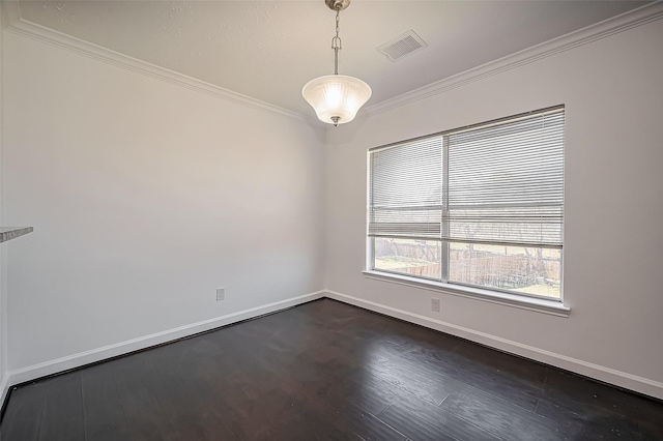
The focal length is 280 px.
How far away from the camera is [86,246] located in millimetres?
2367

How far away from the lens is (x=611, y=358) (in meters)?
2.12

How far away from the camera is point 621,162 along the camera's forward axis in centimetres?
209

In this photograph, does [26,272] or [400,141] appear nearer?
[26,272]

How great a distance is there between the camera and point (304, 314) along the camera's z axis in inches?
142

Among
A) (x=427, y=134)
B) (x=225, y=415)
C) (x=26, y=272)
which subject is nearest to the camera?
(x=225, y=415)

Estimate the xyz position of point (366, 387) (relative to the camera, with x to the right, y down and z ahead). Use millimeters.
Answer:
(257, 1240, 2082)

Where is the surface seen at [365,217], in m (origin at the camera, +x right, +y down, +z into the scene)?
(0.46, -0.04, 3.84)

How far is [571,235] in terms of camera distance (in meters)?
2.30

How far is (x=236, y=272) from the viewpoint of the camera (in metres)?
3.35

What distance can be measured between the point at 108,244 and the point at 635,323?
13.9 ft

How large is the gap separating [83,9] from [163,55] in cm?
57

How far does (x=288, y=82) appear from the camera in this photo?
2.99m

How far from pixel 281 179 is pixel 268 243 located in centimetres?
87

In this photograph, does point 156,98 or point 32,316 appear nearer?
point 32,316

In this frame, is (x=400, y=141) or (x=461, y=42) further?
(x=400, y=141)

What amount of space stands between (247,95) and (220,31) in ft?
3.73

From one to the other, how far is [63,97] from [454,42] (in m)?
3.20

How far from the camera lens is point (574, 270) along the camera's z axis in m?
2.29

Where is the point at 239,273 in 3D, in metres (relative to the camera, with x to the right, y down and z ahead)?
(-1.10, 0.64, 3.37)

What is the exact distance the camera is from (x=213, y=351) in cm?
264

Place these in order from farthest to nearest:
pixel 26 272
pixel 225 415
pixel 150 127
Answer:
pixel 150 127, pixel 26 272, pixel 225 415

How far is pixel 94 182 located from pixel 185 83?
1.30 m
